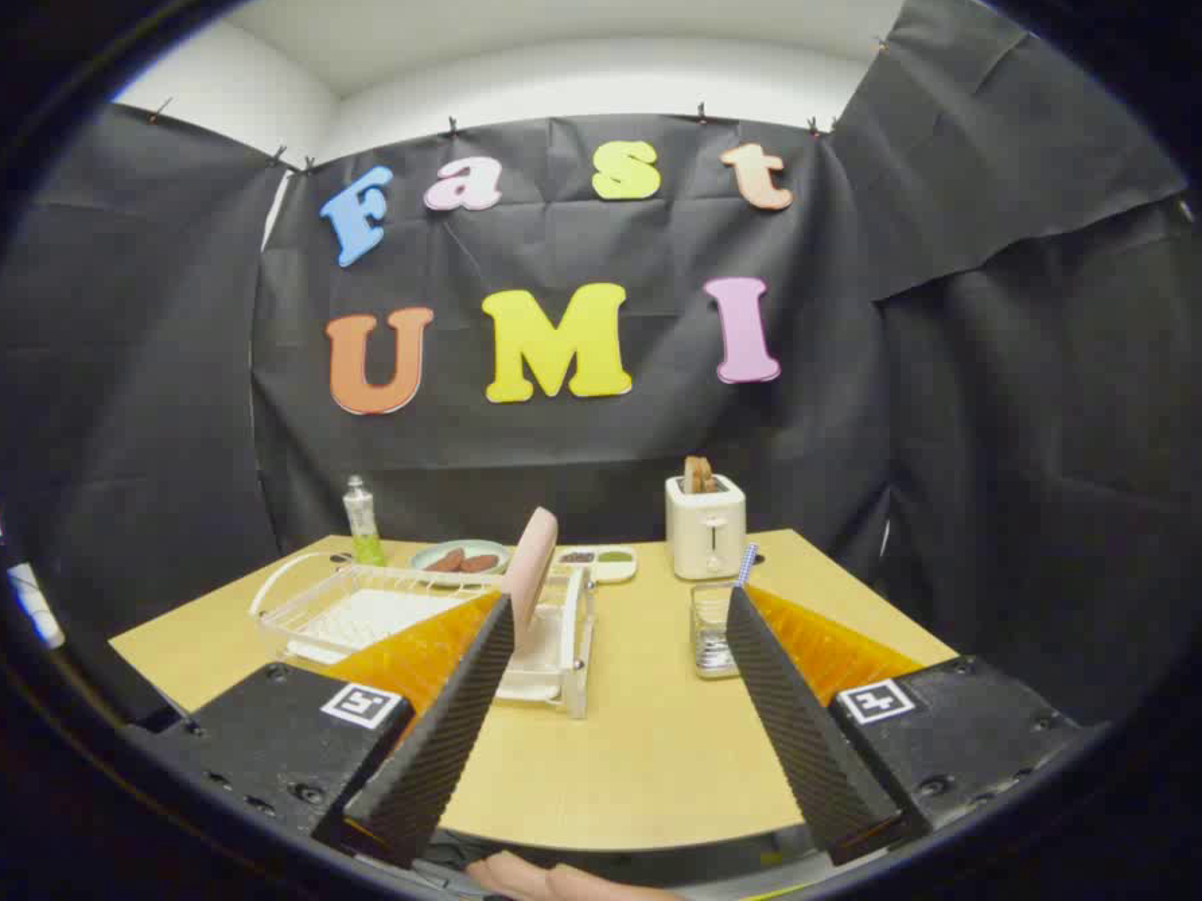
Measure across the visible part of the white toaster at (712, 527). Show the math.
Actual size ≈ 13.0 cm
Endpoints: (666, 527), (745, 527)
Size in pixels = 745 − 666 = 79 px
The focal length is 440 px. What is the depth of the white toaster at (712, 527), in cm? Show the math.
Depth = focal length × actual size / size in pixels = 440 × 13.0 / 79 = 72.4 cm
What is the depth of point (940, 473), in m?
0.80
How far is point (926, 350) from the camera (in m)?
0.83
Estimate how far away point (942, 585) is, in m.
0.73
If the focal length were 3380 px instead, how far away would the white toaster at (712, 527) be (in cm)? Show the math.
Depth = focal length × actual size / size in pixels = 3380 × 13.0 / 79 = 556.2 cm
